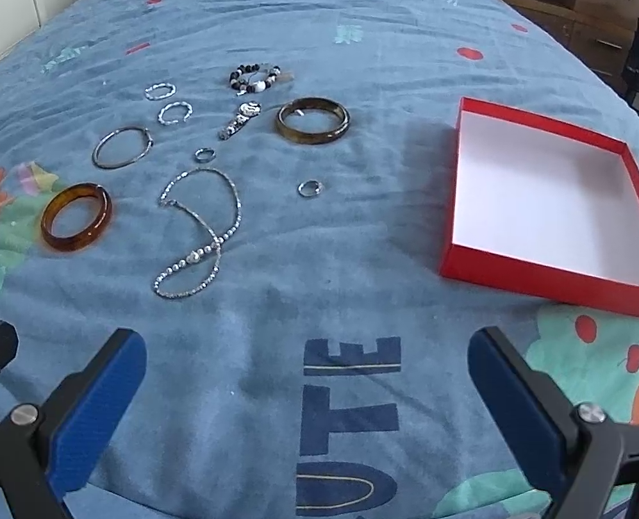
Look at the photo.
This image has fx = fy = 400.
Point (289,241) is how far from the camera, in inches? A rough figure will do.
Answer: 12 inches
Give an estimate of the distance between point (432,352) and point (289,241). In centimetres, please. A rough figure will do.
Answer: 13 centimetres
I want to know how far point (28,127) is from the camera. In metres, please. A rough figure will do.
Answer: 0.40 metres
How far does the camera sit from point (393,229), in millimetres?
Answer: 300 millimetres
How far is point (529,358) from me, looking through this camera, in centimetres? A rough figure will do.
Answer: 23 centimetres
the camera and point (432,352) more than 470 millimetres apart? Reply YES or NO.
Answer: NO
